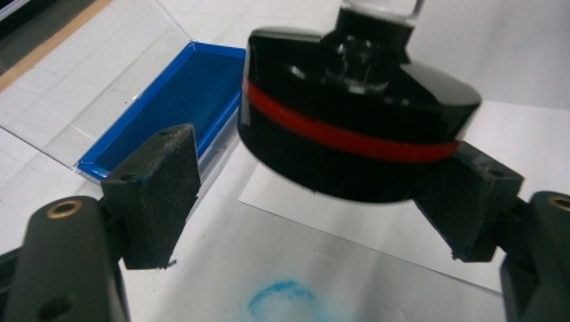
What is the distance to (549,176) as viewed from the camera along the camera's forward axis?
0.443 feet

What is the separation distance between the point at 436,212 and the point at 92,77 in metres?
0.329

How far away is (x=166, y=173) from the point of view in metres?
0.066

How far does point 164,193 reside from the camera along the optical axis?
65 mm

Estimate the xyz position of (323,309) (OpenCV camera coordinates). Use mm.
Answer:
(17, 65, 127)

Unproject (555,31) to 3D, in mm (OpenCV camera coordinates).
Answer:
(168, -81, 181)

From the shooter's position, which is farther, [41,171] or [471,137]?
[41,171]

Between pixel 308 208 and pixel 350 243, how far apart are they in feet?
0.092

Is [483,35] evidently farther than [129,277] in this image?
Yes

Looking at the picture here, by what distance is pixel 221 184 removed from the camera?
6.98 inches

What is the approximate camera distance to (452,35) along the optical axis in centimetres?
20.0

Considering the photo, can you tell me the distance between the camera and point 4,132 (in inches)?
10.61

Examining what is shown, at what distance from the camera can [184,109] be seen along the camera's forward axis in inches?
7.99

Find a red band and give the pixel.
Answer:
(350,138)

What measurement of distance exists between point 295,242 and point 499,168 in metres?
0.103

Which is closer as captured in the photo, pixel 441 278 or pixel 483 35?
pixel 441 278

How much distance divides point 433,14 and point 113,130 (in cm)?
24.9

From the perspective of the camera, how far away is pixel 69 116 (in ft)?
0.849
